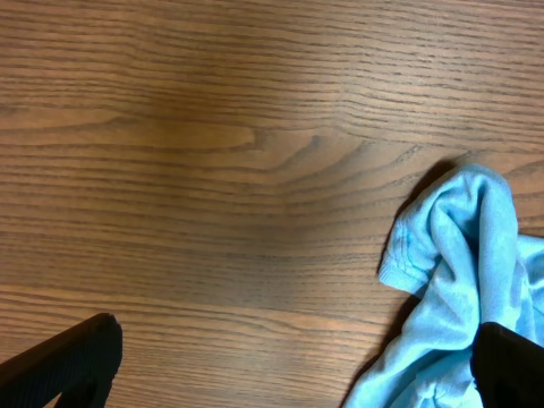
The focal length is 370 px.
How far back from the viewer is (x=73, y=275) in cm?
26.4

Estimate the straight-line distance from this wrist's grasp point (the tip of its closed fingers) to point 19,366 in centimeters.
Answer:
5.8

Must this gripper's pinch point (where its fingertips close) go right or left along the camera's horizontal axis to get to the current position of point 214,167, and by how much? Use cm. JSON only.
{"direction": "left", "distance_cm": 4.2}

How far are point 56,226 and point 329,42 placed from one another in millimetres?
211

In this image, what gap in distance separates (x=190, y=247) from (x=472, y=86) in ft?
0.660

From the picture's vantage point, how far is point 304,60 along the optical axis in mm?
212

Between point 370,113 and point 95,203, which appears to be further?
point 95,203

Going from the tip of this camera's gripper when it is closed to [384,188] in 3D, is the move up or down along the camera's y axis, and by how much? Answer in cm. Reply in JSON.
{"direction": "up", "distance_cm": 4.4}

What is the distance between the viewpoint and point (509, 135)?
0.692ft

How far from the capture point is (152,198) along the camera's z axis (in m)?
0.243

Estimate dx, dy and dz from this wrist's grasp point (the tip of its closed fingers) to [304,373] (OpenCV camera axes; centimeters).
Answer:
(1.8, 9.0, 17.2)

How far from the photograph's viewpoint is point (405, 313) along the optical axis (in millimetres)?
247

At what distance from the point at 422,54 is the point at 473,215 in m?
0.097

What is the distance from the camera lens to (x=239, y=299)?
256mm

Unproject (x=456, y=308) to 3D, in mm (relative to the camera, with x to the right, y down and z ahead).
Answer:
(111, 63, 213)

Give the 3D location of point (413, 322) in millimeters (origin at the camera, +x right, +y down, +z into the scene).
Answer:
(91, 77, 231)

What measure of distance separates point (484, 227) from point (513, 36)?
0.109m

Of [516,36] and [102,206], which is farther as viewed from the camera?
[102,206]

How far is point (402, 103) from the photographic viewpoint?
21.3 cm

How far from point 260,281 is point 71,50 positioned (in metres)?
0.182

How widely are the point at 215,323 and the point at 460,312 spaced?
16.2 cm

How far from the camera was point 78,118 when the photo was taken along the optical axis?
0.234 m

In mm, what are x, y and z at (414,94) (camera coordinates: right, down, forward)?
(84, -64, 211)

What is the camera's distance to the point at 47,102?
0.234 m
